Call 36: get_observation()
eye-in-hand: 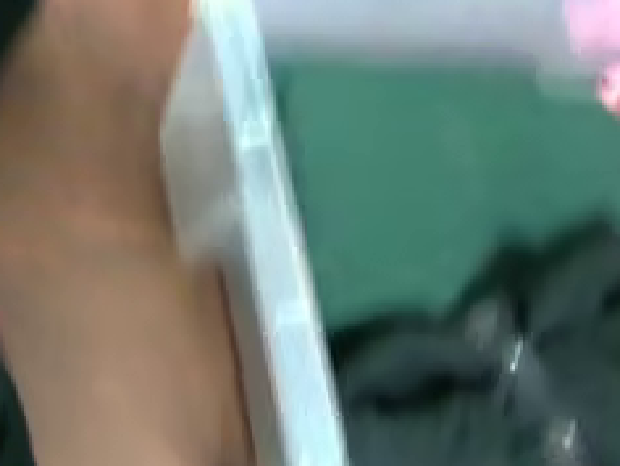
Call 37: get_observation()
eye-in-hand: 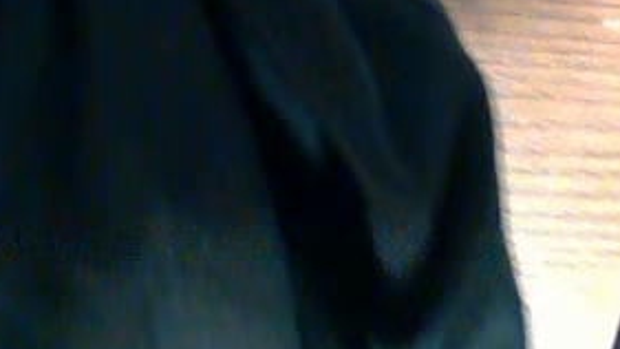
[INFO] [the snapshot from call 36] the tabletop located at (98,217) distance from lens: 33.8 centimetres
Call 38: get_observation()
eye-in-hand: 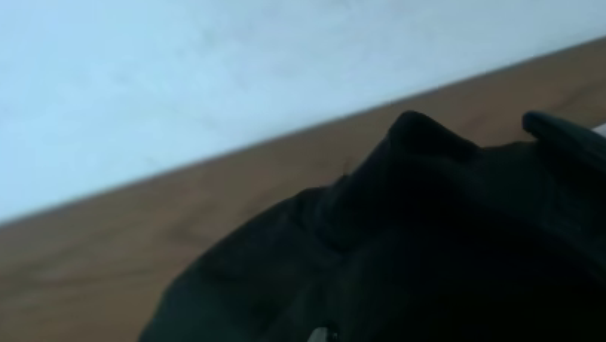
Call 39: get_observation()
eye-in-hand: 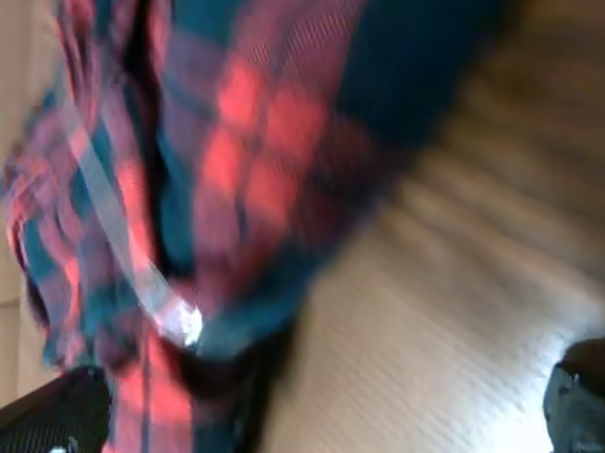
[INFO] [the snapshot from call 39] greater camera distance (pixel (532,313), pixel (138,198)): pixel (138,198)
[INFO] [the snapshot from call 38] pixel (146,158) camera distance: 58.4 centimetres
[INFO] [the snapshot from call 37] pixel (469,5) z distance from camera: 13.2 centimetres
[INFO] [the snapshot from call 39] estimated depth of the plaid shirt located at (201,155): 10.9 centimetres
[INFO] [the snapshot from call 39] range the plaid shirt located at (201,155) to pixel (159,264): 3.5 centimetres
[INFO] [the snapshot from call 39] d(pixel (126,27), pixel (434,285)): 11.6 centimetres
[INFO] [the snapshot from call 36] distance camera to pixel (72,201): 33.5 centimetres
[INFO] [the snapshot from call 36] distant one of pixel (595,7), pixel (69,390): pixel (595,7)
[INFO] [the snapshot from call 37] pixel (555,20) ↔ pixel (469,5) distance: 1.7 centimetres
